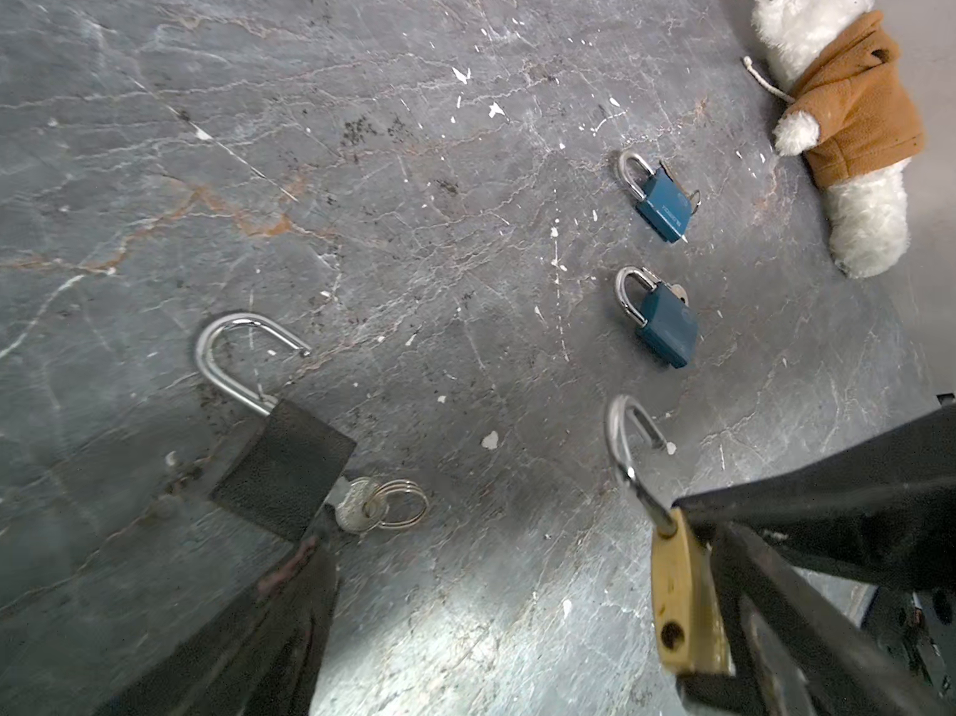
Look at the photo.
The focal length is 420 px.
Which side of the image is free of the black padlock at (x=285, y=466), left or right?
right
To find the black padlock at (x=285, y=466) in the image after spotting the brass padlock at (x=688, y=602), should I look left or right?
left
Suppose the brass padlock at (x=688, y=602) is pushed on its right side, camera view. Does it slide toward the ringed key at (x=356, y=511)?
yes
